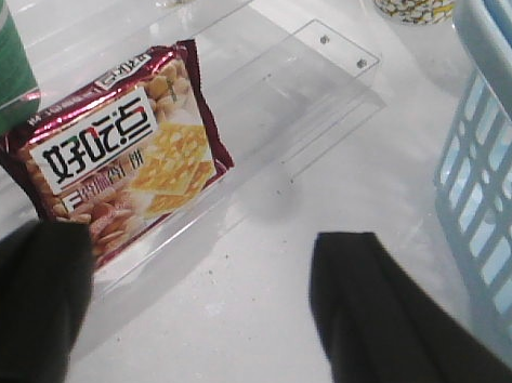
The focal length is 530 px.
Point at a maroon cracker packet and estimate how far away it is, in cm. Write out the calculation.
Pixel: (116, 156)
Opposite edges: (37, 211), (201, 96)
Size in pixels = √((201 - 37)² + (211 - 96)²) = 200 px
True size ≈ 13.3 cm
Distance from the camera = focal length · true size / size in pixels = 530 · 13.3 / 200 = 35.2 cm
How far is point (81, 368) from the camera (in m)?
0.349
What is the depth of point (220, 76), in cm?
51.3
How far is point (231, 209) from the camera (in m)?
0.420
